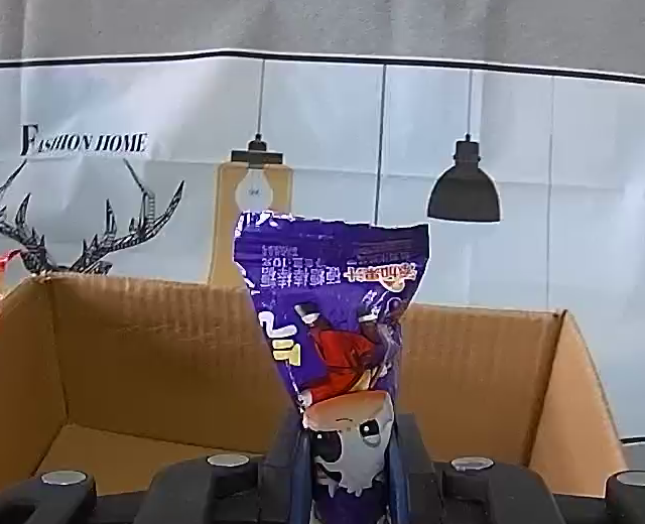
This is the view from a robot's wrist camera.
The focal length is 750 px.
How much distance separates the camera from pixel column 78, row 9?
=> About 0.604m from the camera.
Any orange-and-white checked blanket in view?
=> No
Find a purple snack packet. Give the pixel, then the depth in metres.
=> column 340, row 341, 0.126m
What's the camera's distance to pixel column 149, row 162?
=> It's roughly 0.603m from the lens.
